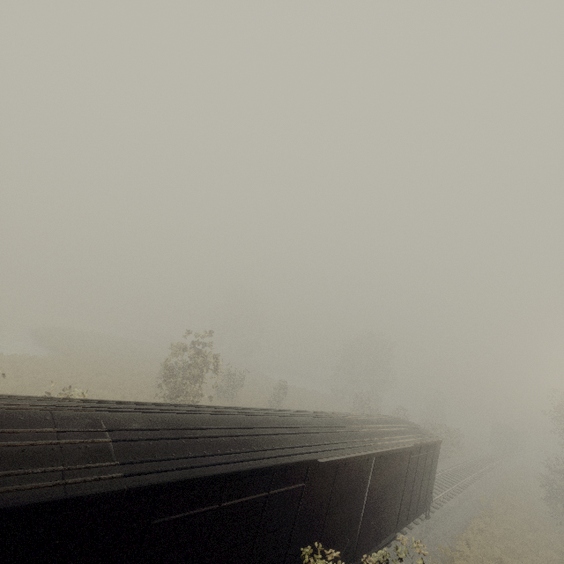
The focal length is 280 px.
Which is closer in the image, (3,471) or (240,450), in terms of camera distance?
(3,471)

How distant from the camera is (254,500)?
580cm

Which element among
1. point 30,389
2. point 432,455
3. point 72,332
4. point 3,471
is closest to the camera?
point 3,471

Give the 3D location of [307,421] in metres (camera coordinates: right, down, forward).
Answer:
(0.89, 4.78, 9.65)

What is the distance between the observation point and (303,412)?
37.2ft

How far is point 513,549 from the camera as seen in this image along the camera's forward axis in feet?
58.6

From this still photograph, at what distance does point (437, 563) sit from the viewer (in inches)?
493

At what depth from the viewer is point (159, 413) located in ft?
20.8

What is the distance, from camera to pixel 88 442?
4414mm

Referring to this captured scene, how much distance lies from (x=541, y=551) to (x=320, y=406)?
90.3 ft

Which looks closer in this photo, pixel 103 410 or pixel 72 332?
pixel 103 410

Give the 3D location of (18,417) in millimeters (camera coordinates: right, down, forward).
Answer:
(-4110, 2114, 4406)

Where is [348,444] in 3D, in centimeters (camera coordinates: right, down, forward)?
(215, 524, 909)

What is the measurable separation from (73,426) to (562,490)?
34.8 metres

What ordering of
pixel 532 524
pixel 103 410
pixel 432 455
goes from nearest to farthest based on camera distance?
pixel 103 410 → pixel 432 455 → pixel 532 524

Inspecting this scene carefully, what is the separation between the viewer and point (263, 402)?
111 feet

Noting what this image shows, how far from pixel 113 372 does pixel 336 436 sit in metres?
25.4
